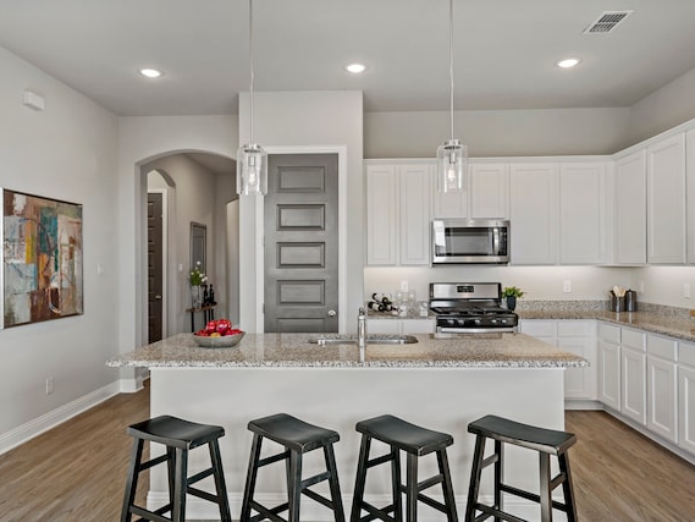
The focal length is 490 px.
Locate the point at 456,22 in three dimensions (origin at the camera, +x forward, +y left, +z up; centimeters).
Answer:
(323, -71, 156)

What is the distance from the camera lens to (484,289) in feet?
16.5

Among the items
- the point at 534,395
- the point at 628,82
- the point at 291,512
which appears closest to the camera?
the point at 291,512

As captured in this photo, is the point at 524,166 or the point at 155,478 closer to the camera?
the point at 155,478

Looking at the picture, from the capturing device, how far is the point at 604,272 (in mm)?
5020

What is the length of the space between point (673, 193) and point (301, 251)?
10.00ft

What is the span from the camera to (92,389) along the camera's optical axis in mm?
4738

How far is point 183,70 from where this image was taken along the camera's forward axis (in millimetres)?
3965

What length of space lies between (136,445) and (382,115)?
4018mm

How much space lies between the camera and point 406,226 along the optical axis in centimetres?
481

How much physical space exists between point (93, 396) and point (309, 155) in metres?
3.09

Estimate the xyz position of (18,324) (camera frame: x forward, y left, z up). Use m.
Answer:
(3.69, 2.46, -0.48)

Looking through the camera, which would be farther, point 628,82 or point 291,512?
point 628,82

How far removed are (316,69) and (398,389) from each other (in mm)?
2658

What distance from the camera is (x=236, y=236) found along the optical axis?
892 cm

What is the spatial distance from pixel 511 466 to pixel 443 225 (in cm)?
261

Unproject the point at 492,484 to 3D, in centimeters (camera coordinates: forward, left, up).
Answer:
(257, -76, -117)

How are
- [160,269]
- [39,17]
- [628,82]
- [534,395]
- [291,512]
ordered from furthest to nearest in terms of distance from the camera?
[160,269] → [628,82] → [39,17] → [534,395] → [291,512]

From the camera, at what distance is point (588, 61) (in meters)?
3.87

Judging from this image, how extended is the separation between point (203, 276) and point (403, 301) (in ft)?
11.7

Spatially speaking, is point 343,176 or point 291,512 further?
point 343,176

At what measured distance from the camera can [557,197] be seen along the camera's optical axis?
15.6 ft

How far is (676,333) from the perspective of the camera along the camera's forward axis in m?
3.30
